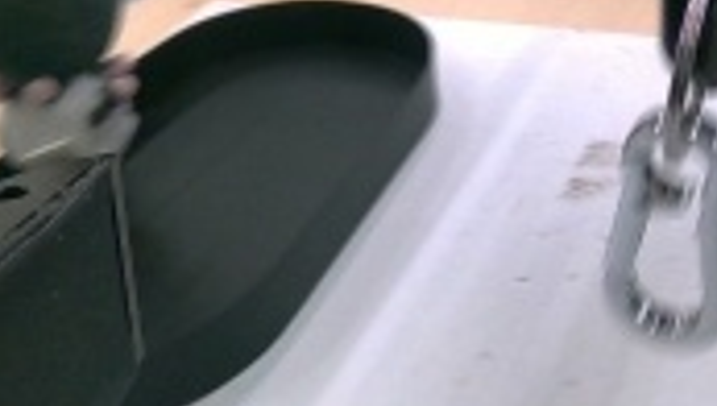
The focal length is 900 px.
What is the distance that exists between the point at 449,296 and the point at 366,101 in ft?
0.531

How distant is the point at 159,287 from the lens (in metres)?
0.376

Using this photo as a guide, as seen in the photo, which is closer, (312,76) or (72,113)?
(72,113)

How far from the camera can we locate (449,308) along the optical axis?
342mm

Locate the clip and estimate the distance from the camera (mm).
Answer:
(673,229), 362 mm

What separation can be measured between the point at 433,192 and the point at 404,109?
42 millimetres

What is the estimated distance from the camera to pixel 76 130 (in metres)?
0.369

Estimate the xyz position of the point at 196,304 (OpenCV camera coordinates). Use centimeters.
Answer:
(-6.1, 3.9, 36.3)

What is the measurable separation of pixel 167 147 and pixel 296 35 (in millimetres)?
113

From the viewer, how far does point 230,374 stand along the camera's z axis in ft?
1.073

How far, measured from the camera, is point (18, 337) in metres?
0.073

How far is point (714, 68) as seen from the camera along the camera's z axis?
0.462ft

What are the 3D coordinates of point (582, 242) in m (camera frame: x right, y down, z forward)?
(0.093, 0.016, 0.364)

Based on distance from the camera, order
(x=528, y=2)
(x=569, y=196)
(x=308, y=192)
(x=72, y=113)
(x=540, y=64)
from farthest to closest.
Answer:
(x=528, y=2) → (x=540, y=64) → (x=308, y=192) → (x=569, y=196) → (x=72, y=113)

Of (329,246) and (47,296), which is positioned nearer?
(47,296)

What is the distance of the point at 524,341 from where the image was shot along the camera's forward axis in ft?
1.063

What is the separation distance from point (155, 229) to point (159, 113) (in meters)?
0.100

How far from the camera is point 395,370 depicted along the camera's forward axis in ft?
1.055
